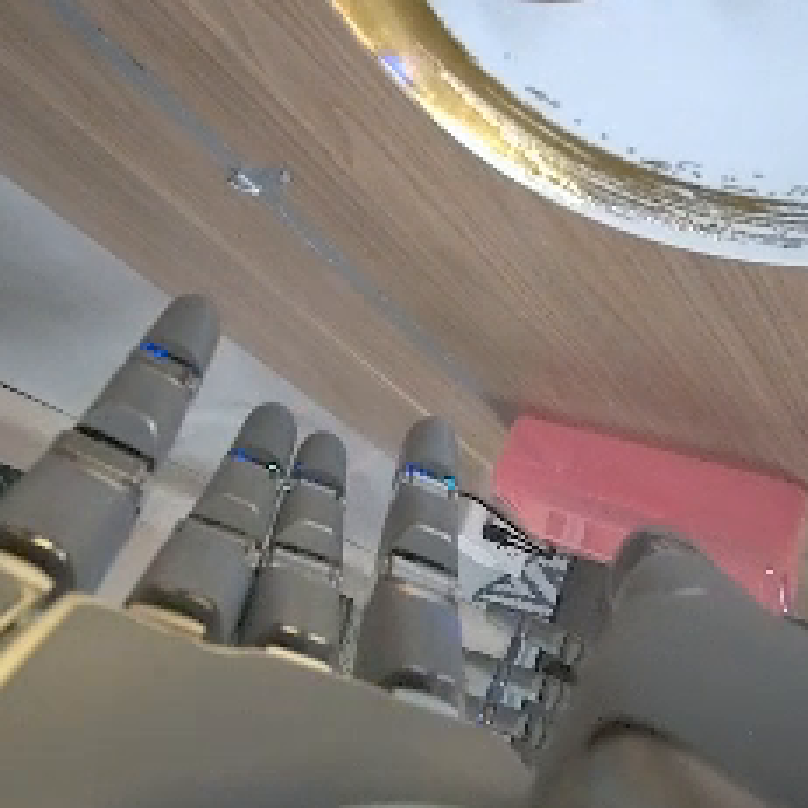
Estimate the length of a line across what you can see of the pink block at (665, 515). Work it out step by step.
Real size ≈ 20.5 cm
Edges: (494, 472), (796, 548)
Size in pixels = √((796 − 494)² + (548 − 472)²) = 311 px
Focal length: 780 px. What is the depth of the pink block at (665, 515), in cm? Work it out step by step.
Distance = focal length × real size ÷ size in pixels = 780 × 20.5 ÷ 311 = 51.4 cm
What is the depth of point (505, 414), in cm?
60.7
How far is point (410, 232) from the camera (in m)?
0.400
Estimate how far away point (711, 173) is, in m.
0.264
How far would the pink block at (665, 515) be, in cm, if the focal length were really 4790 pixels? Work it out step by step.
Distance = focal length × real size ÷ size in pixels = 4790 × 20.5 ÷ 311 = 315.7 cm
